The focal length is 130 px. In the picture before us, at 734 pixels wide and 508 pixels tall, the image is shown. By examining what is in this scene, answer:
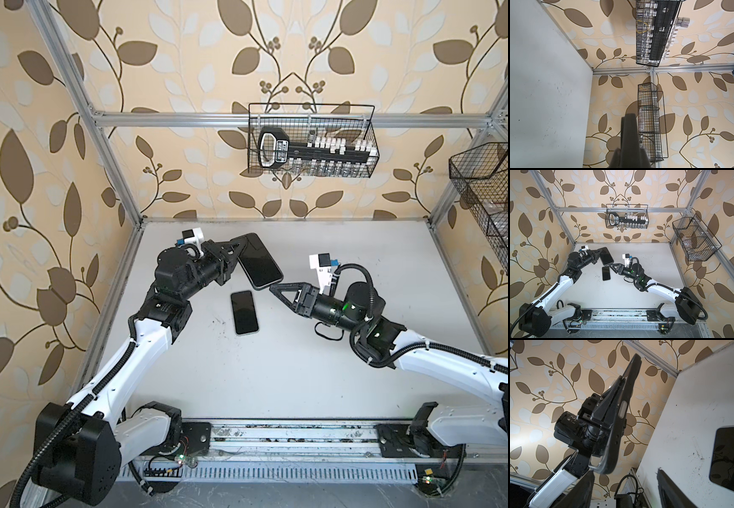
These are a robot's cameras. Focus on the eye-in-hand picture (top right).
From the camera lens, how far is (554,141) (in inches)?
20.23

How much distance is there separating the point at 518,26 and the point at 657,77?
741 mm

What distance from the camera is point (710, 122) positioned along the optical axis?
2.473ft

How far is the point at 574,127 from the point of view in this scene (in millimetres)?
662

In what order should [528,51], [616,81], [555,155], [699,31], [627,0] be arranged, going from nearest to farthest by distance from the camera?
1. [528,51]
2. [627,0]
3. [555,155]
4. [699,31]
5. [616,81]

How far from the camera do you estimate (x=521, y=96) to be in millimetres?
383

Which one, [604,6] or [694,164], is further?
[694,164]

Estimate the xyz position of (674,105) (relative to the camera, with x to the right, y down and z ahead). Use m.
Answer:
(0.331, 0.126, 0.816)

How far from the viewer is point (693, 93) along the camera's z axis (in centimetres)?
82.2

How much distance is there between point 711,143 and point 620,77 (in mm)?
666

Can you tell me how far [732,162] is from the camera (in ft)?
2.213

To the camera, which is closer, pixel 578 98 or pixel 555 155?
pixel 555 155

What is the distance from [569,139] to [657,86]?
1.891ft

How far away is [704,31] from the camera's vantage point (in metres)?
0.583

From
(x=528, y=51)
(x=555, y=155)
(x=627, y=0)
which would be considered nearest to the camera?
(x=528, y=51)

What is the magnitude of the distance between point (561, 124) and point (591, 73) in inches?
15.22

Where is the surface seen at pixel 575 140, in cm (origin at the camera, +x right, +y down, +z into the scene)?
(-22.1, 25.6, 66.4)

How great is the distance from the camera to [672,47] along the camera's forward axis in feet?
2.276

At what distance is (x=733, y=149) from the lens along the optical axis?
69.3 cm

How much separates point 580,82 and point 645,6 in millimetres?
528

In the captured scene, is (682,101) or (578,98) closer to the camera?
(578,98)

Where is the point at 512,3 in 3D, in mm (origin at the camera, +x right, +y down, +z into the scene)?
(-286, -200, 363)

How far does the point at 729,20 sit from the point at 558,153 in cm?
84.8
